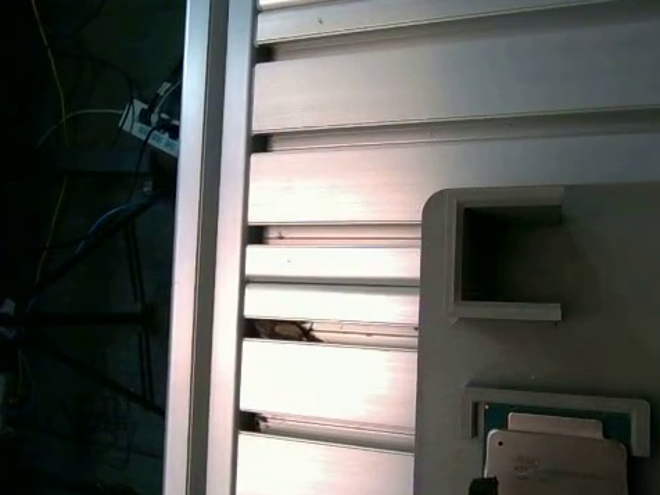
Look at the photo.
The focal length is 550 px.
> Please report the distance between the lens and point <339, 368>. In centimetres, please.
24.0
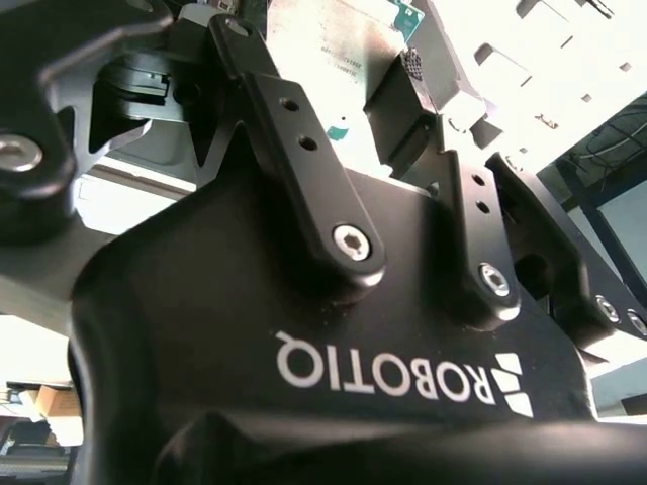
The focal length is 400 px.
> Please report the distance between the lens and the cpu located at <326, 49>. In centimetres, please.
15.3
